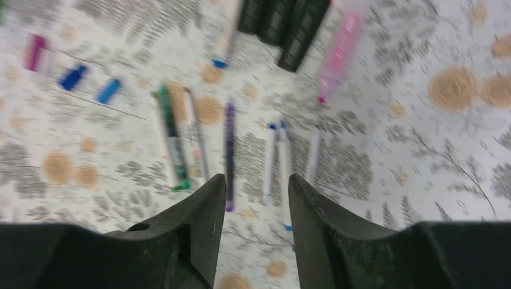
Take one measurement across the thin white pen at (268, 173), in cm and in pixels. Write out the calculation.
Real span ≈ 8.5 cm
Endpoints: (267, 204), (272, 123)
Span in the image = sqrt((272 - 267)^2 + (204 - 123)^2) = 81 px
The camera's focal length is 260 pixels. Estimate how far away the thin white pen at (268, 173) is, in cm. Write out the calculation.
Depth = focal length * real span / span in the image = 260 * 8.5 / 81 = 27.3 cm
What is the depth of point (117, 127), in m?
0.300
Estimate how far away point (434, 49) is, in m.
0.241
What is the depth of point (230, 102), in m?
0.276
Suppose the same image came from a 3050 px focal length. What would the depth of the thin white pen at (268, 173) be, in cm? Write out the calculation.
Depth = focal length * real span / span in the image = 3050 * 8.5 / 81 = 320.1 cm
